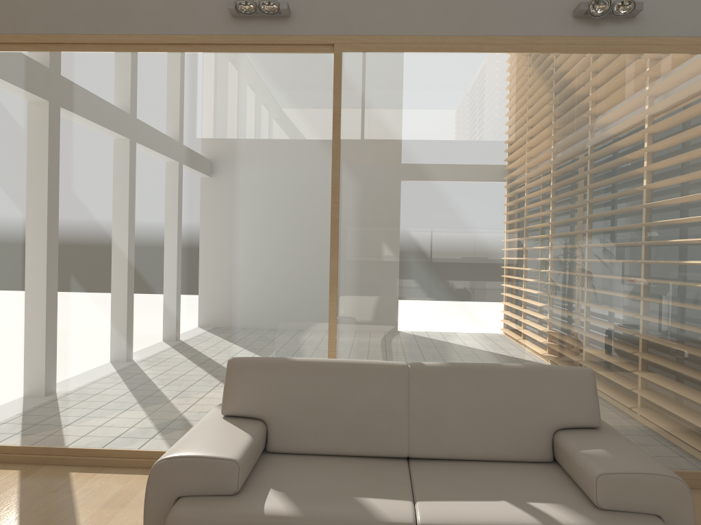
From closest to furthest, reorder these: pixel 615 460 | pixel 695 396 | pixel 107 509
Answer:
1. pixel 615 460
2. pixel 107 509
3. pixel 695 396

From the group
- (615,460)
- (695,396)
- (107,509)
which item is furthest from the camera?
(695,396)

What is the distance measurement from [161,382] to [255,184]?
138 centimetres

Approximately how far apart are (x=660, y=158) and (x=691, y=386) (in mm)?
1378

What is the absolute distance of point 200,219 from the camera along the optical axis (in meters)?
3.78

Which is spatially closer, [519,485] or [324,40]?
[519,485]

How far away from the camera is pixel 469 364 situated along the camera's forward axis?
9.62ft

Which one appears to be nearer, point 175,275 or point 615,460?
point 615,460

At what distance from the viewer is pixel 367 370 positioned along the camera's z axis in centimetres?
291

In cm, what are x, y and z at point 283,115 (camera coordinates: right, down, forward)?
(-42, -91, 375)

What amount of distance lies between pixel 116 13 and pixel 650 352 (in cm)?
387

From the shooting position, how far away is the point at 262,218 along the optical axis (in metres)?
3.77

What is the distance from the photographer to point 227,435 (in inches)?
102

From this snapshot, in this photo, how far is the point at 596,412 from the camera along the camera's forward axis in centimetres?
280

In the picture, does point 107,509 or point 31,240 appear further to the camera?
point 31,240

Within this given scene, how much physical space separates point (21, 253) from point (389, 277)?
2329 mm

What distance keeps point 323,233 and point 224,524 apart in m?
1.95

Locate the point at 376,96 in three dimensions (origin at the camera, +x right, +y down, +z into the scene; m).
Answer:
(0.16, -1.02, 3.70)

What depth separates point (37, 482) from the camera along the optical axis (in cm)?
351

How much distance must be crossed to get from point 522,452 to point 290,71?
8.36ft

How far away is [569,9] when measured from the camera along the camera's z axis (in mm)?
3640

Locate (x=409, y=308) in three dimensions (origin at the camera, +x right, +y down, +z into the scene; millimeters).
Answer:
(358, 282, 3708)

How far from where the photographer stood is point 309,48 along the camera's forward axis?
374 centimetres
